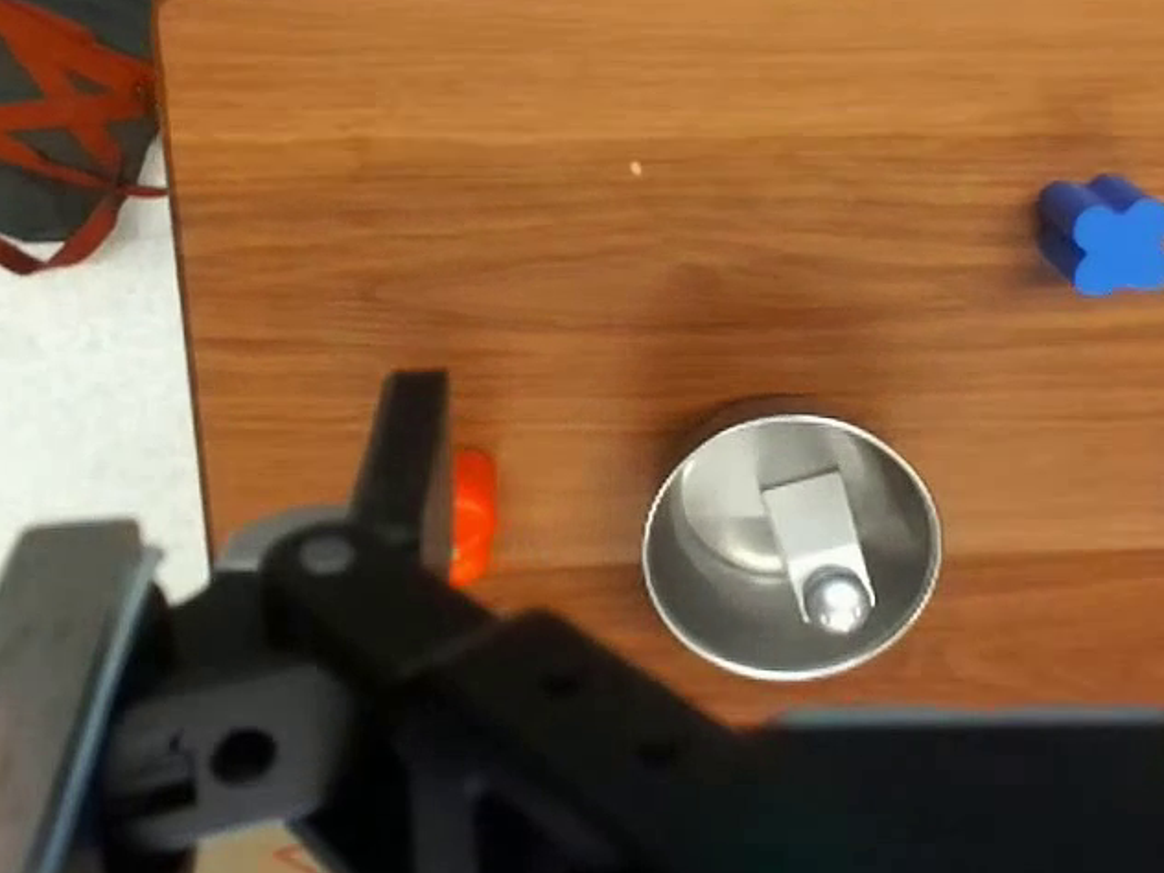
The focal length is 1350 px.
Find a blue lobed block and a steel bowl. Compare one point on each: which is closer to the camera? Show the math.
Blue lobed block: at (1117, 238), depth ≈ 50.8 cm
Steel bowl: at (708, 581), depth ≈ 59.6 cm
Depths: 50.8 < 59.6
Answer: blue lobed block
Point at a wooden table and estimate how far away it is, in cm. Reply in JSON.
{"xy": [691, 253], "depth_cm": 55.8}
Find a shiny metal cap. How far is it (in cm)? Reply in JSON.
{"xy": [820, 535], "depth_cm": 55.3}
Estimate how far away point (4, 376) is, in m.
1.395
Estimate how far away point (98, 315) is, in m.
1.369
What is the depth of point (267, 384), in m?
0.580
